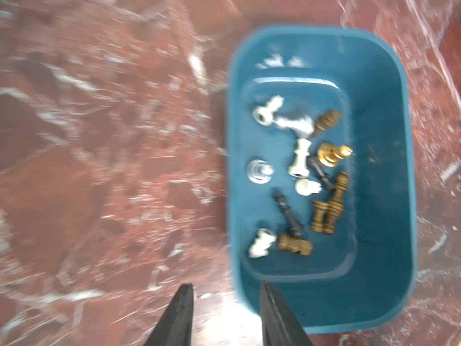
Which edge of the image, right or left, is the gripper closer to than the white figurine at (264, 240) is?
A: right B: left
B

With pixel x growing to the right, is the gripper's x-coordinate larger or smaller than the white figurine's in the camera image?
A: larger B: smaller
B

